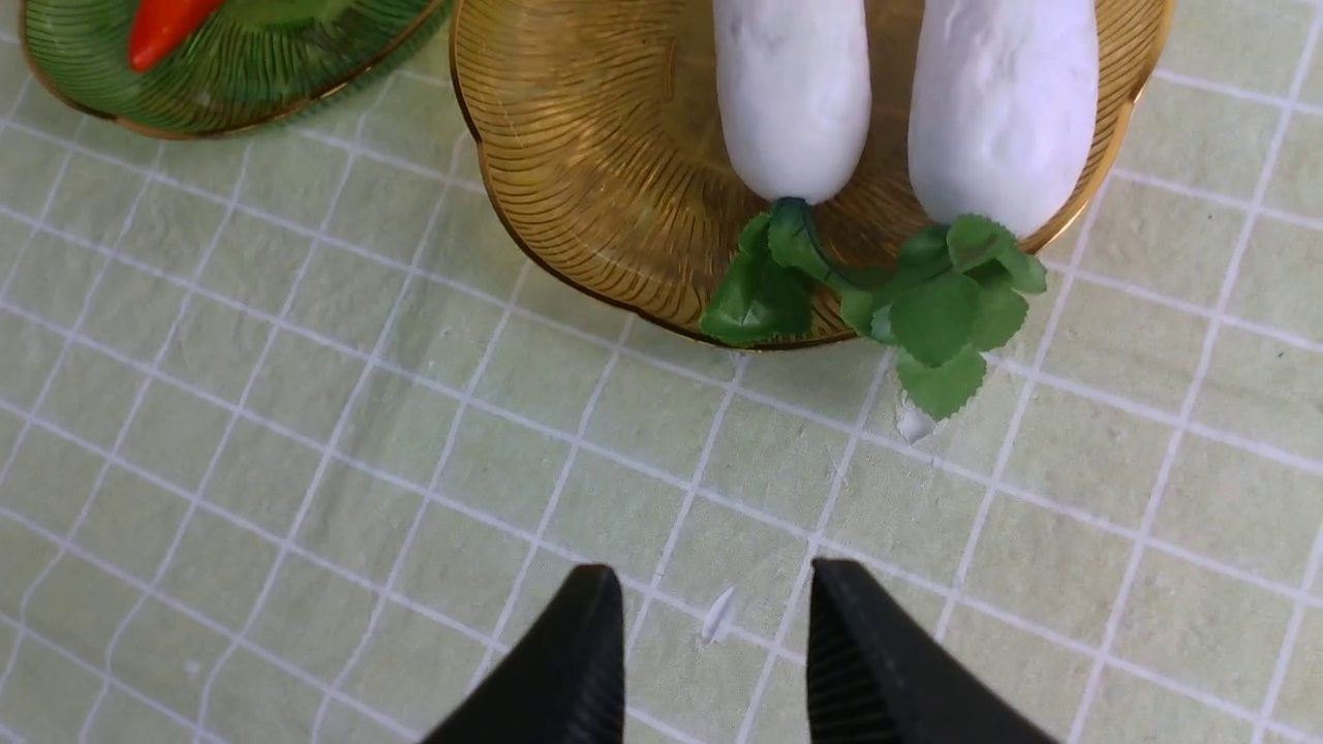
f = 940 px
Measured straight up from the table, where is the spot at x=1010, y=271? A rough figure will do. It's 5 centimetres up.
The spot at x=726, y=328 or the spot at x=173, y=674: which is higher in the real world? The spot at x=726, y=328 is higher.
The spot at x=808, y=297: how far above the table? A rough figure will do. Its height is 3 centimetres.
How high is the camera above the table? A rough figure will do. The camera is at 33 centimetres.
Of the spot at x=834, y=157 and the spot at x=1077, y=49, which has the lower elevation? The spot at x=834, y=157 is lower.
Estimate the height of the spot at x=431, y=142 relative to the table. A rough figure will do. Its height is 0 centimetres.
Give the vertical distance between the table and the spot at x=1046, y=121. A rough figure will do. It's 6 centimetres up.
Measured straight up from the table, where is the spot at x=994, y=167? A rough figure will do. It's 6 centimetres up.
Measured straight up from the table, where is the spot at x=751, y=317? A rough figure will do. It's 3 centimetres up.
